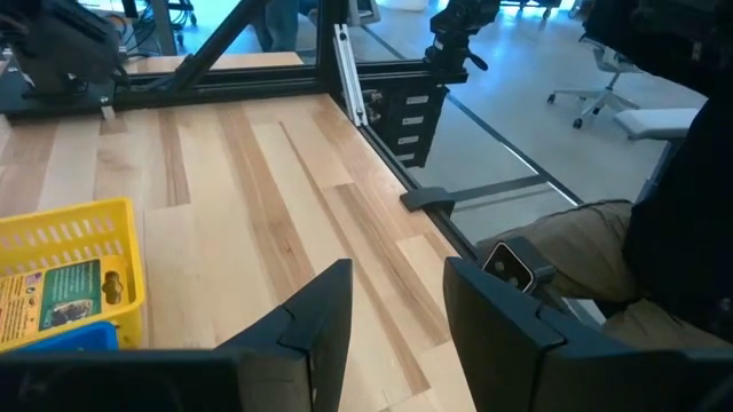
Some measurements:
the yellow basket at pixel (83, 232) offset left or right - Left 23.5 centimeters.
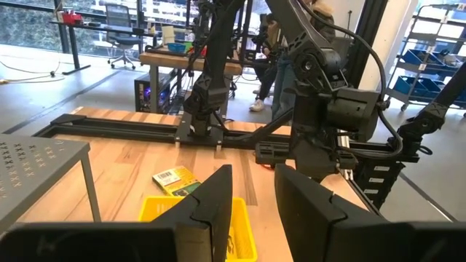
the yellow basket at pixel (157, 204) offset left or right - Left 12.9 centimeters.
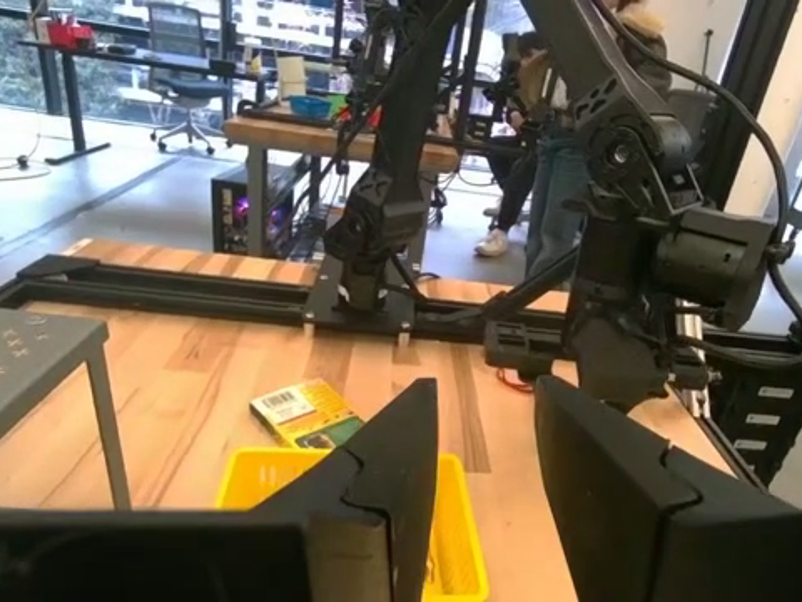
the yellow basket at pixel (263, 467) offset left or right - Left 13.1 centimeters.
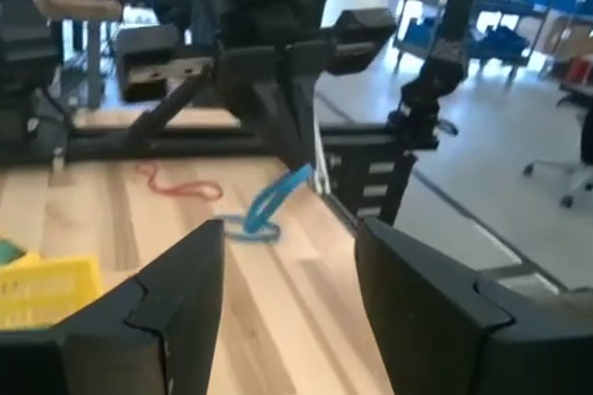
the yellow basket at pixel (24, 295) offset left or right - Left 17.5 centimeters.
